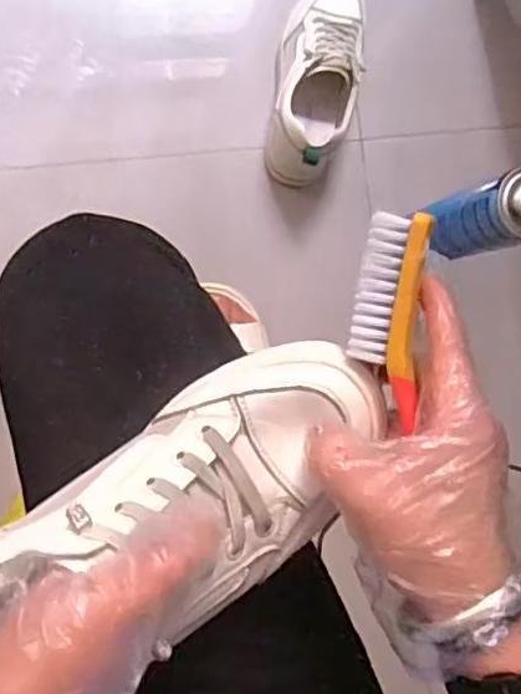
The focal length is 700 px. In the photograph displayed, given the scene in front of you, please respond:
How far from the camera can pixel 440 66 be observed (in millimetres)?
891

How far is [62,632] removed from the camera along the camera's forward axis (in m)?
0.229

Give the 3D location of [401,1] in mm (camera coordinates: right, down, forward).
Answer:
(177, -435, 862)

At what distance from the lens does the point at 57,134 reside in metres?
0.724

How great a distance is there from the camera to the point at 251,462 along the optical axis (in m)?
0.313

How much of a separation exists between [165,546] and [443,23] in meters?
0.825

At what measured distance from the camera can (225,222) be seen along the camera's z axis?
0.744 m

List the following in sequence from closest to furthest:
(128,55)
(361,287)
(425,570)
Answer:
(425,570)
(361,287)
(128,55)

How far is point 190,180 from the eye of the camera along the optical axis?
0.721 m

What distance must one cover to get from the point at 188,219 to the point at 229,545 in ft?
1.595

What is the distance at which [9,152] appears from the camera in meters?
0.711

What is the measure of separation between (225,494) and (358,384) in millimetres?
76

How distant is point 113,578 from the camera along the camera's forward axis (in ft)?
0.780

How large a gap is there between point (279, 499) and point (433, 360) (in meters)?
0.091

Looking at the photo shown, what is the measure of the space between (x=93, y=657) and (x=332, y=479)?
0.111 meters

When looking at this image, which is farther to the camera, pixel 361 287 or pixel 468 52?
pixel 468 52

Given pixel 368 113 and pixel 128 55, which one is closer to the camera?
pixel 128 55

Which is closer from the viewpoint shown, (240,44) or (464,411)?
(464,411)

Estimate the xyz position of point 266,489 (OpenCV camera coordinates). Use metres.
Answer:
(0.003, 0.063, 0.314)

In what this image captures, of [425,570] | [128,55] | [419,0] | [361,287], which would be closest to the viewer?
[425,570]

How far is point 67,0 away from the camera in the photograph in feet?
2.313

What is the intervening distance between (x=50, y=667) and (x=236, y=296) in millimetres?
538

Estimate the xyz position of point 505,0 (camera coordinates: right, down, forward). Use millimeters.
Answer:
(266, -376, 745)
